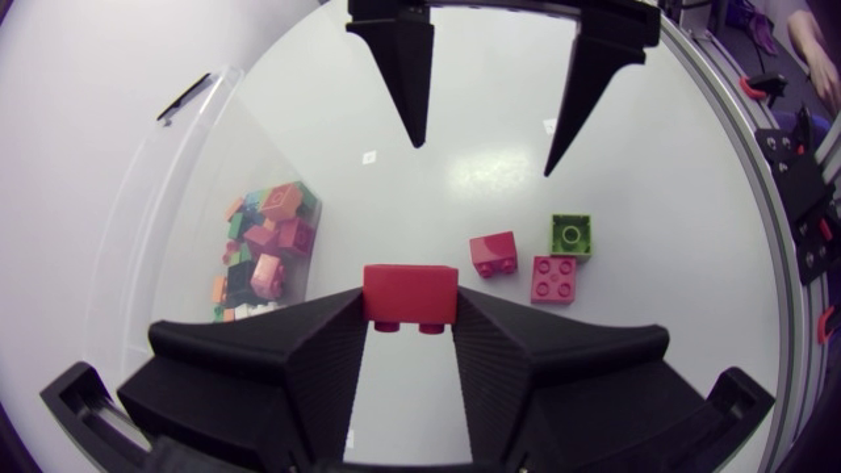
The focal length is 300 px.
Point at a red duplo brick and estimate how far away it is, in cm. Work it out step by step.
Pixel: (410, 293)
Edges: (409, 322), (410, 265)
Size in the image = √((410 - 409)² + (322 - 265)²) = 57 px
True size ≈ 2.0 cm
Depth = focal length · true size / size in the image = 300 · 2.0 / 57 = 10.5 cm
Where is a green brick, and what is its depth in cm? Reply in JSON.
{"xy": [570, 225], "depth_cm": 20.2}
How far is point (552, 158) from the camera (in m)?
0.136
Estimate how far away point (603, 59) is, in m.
0.093
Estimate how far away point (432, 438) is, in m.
0.179
